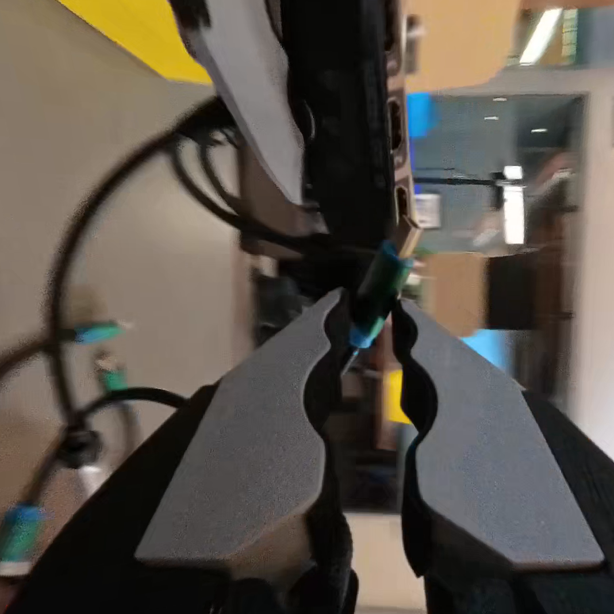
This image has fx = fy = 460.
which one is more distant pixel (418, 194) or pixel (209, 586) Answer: pixel (418, 194)
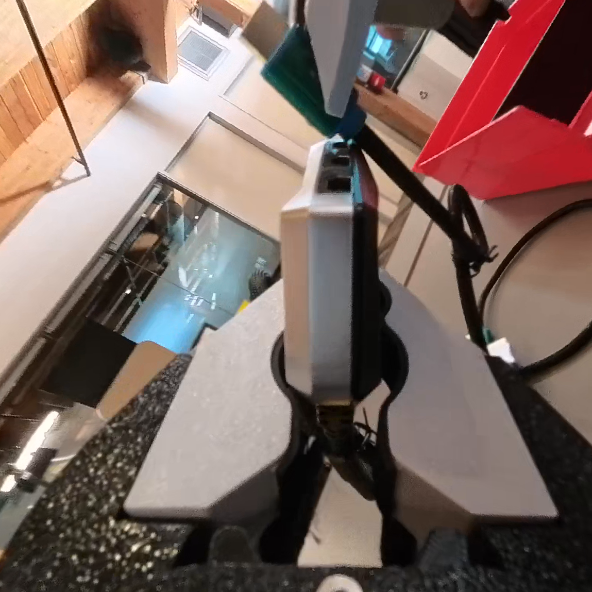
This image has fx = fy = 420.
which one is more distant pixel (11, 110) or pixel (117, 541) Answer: pixel (11, 110)
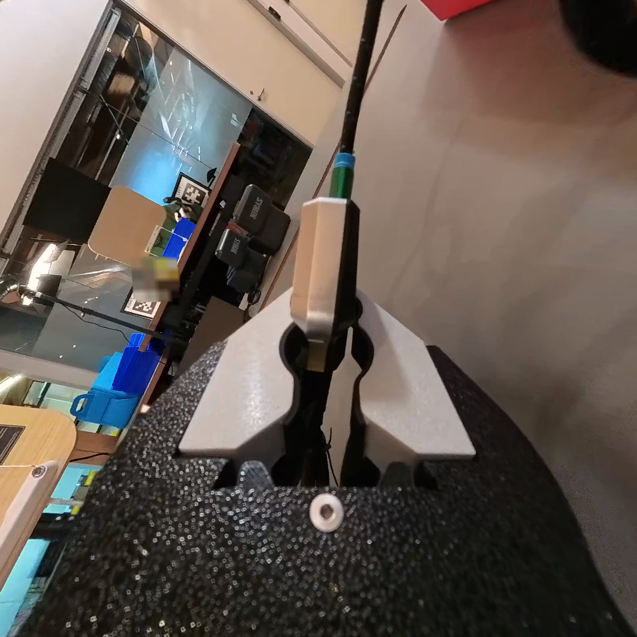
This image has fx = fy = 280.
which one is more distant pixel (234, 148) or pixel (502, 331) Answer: pixel (234, 148)
